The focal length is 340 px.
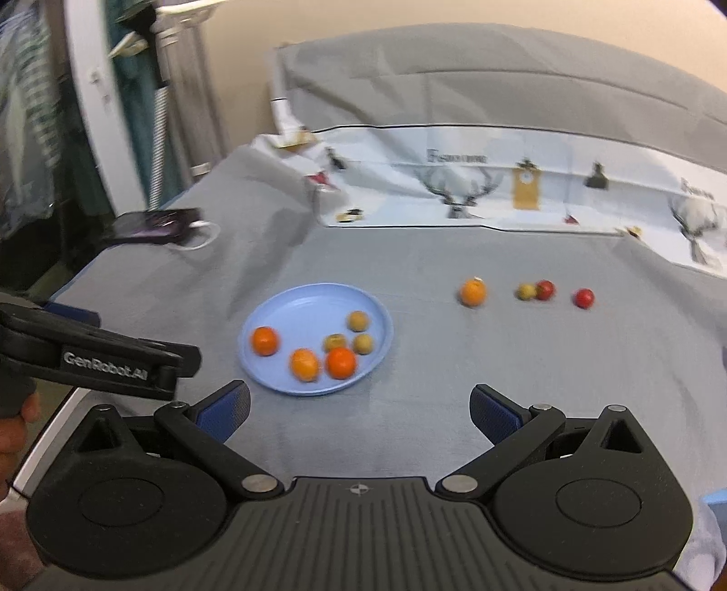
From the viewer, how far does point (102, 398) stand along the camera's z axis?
287 mm

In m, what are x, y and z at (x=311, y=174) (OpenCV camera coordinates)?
(-0.100, -0.264, 0.651)

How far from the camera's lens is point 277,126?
0.589m

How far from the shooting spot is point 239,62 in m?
0.834

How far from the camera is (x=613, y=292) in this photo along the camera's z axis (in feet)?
1.479

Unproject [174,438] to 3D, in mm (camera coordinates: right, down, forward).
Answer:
(-46, 33, 70)

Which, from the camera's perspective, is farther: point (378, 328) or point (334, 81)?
point (334, 81)

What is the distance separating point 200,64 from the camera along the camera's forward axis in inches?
31.80

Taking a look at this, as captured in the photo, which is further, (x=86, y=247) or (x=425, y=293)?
(x=86, y=247)

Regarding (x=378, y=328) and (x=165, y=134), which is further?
(x=165, y=134)

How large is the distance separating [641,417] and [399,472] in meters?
0.301

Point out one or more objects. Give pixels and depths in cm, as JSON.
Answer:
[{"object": "orange", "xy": [472, 292], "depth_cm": 47.0}]

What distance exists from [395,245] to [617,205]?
0.519m

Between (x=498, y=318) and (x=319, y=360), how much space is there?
25.2 centimetres

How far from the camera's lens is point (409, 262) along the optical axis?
577 mm

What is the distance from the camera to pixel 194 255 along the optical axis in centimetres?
41.3

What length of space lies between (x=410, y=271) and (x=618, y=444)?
49.6 cm

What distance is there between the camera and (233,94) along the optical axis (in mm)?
916
